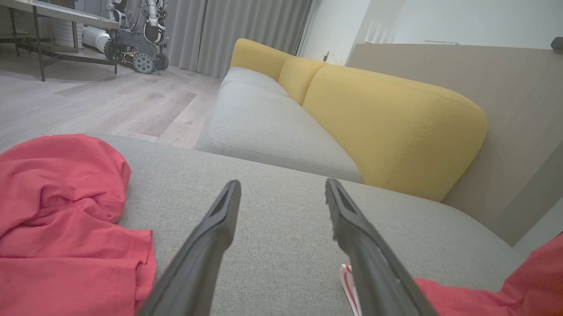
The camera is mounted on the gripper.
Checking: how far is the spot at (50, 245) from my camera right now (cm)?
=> 18
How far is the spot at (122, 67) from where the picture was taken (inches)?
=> 88
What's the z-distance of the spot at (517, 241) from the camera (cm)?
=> 74
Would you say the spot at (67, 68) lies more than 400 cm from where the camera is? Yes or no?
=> no
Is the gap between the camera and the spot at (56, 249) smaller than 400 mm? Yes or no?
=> yes
